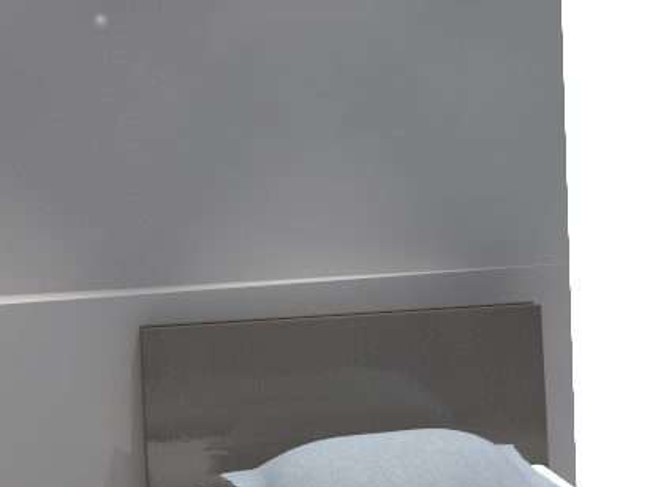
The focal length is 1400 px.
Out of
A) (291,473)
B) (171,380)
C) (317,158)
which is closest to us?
(291,473)

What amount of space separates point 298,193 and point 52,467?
0.94m

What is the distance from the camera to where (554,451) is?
3916mm

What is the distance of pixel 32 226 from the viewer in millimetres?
3613

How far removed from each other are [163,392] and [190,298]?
0.84 feet

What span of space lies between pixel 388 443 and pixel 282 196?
80cm

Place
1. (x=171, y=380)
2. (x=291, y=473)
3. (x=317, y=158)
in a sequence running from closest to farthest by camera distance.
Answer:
(x=291, y=473)
(x=171, y=380)
(x=317, y=158)

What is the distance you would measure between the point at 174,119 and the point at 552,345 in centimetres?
121

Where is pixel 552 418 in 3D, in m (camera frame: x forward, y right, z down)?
(3.91, 0.63, 0.48)

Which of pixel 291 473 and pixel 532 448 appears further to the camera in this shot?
pixel 532 448

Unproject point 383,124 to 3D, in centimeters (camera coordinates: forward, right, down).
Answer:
(376, 16, -32)

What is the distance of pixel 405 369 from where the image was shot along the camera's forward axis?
359 centimetres

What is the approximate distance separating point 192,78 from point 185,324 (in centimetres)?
65

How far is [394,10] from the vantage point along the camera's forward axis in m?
3.74

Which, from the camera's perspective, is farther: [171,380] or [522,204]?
[522,204]

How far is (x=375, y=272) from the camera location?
12.4 feet

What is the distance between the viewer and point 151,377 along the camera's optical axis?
3.48 m

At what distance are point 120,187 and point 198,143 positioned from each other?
232 mm

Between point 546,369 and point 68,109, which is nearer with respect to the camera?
point 68,109

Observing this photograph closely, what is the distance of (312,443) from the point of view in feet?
10.7

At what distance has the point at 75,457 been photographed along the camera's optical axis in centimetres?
353

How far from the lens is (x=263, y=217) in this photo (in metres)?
3.72

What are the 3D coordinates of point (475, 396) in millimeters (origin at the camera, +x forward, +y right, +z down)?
(3627, 385, 389)
